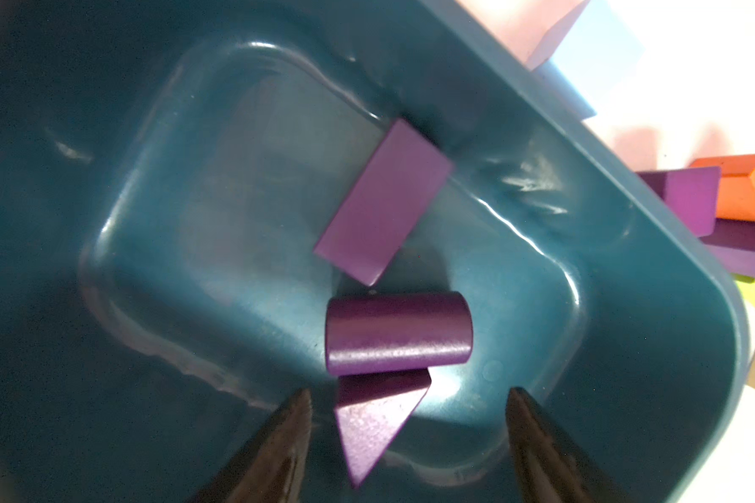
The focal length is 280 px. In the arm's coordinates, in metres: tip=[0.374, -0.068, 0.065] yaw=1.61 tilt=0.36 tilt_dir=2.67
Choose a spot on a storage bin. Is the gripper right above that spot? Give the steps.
Storage bin: at (650, 258)
Going straight down, the gripper lands at: (398, 369)
Gap right in the image: about 0.084 m
Gap up in the image: about 0.045 m
Image right, in the arm's axes = (cos(yaw), sin(yaw)) = (cos(1.61), sin(1.61)) = (-0.039, 0.999)
Image up, in the arm's axes = (-sin(yaw), cos(yaw)) = (-0.999, -0.039)
Move = gap right * image right + gap up * image up = 0.084 * (-0.039, 0.999) + 0.045 * (-0.999, -0.039) = (-0.048, 0.082) m
New position = tip + move = (0.374, -0.068) + (-0.048, 0.082) = (0.326, 0.014) m
Distance to move = sqrt((-0.048)^2 + 0.082^2) = 0.095 m
Lined up (within 0.02 m)? 0.095 >= 0.02, so no
